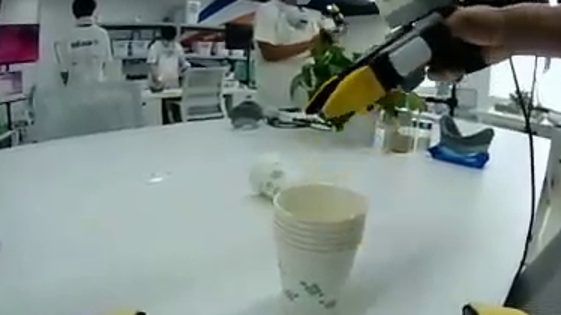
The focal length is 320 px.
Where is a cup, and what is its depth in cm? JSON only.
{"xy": [311, 206], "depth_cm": 27.6}
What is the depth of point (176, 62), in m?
3.837
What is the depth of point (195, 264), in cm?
33.1
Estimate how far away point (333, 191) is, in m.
0.275
